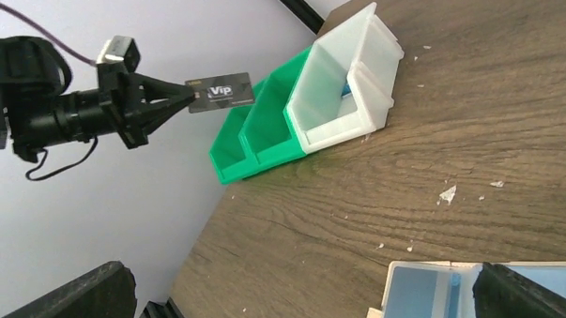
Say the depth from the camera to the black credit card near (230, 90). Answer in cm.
The camera is 47.9 cm from the black credit card near (230, 90).
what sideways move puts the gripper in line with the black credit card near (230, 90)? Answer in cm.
My estimate is 9.6 cm left.
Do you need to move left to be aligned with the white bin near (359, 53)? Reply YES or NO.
NO
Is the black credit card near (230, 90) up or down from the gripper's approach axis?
To aim directly at the black credit card near (230, 90), the end effector must shift, in its own frame, down.
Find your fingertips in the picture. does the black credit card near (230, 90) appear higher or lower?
The black credit card near (230, 90) is higher in the picture.
